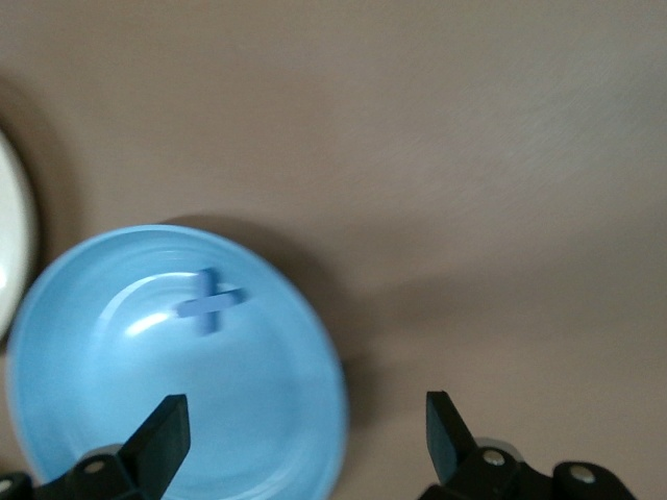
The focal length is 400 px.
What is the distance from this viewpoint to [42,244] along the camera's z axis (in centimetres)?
24.9

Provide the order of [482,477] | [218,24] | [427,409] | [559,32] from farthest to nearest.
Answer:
1. [218,24]
2. [559,32]
3. [427,409]
4. [482,477]

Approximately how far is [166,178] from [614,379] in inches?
10.53

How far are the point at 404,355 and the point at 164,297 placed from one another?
14.3cm

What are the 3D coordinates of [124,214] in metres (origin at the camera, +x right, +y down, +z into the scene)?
(-0.125, -0.022, 0.238)

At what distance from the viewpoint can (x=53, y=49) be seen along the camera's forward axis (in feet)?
0.763

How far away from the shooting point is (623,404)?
20.9cm

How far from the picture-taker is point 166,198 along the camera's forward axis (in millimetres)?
233

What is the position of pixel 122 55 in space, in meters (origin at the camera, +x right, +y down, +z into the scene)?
(-0.121, -0.111, 0.227)

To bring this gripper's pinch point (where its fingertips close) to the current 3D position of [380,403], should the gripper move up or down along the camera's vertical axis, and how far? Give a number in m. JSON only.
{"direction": "down", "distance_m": 0.027}

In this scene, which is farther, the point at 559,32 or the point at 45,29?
the point at 45,29

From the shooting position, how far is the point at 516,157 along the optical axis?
20.3 centimetres

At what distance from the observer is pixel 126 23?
224mm

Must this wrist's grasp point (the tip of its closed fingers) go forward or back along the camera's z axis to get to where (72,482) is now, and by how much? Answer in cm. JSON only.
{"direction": "back", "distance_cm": 6.6}

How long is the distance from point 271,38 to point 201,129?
62mm

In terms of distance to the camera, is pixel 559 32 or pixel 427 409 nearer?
pixel 427 409

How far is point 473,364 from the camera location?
0.218 metres

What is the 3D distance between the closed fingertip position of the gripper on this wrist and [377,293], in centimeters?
7.6

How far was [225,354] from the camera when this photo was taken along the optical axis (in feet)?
0.768

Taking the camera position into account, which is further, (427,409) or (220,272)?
(220,272)

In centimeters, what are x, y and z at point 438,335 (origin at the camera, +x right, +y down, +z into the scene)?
(5.6, 4.6, 21.9)

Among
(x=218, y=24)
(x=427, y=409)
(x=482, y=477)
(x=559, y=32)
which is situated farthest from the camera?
(x=218, y=24)

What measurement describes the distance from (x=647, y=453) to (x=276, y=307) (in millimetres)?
210

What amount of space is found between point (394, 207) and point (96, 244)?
0.163 m

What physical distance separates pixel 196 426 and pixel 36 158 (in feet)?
0.621

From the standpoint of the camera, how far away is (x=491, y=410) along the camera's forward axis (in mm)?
220

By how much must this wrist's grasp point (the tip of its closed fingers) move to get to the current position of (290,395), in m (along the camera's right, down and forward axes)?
(-0.015, 0.022, 0.064)
